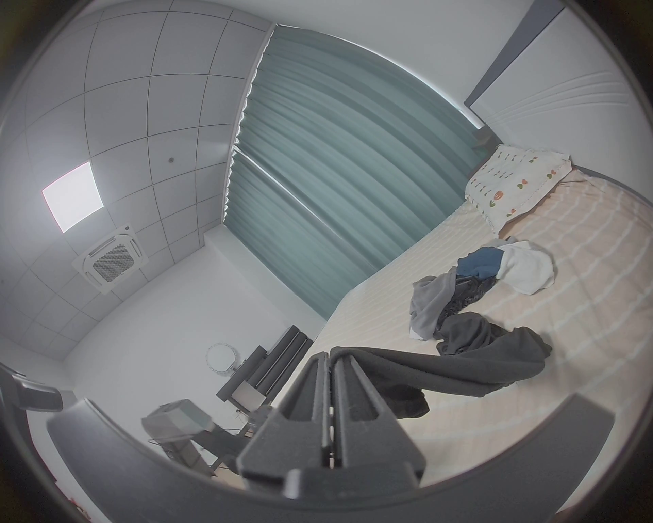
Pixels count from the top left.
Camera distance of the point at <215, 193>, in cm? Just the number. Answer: 249.5
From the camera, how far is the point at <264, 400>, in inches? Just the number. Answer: 79.7
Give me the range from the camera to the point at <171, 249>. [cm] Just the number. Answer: 239.7
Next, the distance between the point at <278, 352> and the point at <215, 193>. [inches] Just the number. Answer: 108.9
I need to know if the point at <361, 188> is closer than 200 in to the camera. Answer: Yes.
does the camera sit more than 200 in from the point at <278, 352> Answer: No.
